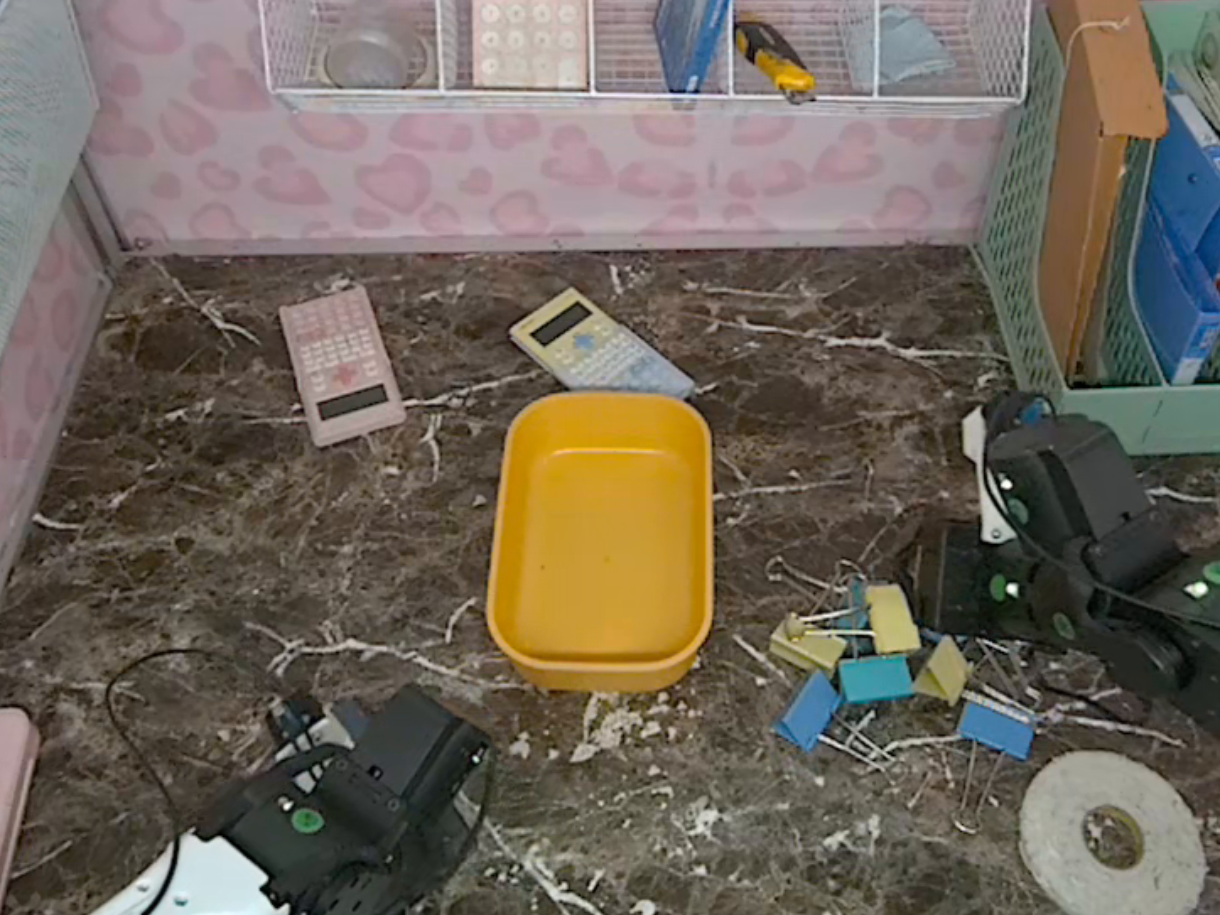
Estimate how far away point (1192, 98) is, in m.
1.022
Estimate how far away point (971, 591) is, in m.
0.739
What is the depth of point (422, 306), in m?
1.188
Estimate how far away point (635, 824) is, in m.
0.877
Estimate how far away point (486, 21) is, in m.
0.964
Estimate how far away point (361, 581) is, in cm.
100.6
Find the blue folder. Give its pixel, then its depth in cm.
(1197, 201), 98.4 cm
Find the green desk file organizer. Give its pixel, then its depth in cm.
(1212, 225), 97.5 cm
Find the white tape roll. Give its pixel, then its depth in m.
(1141, 898), 0.834 m
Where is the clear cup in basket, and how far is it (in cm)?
(358, 61), 98.0 cm
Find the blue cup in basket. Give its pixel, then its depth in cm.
(893, 48), 103.4 cm
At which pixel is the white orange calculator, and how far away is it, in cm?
(529, 16), 96.3 cm
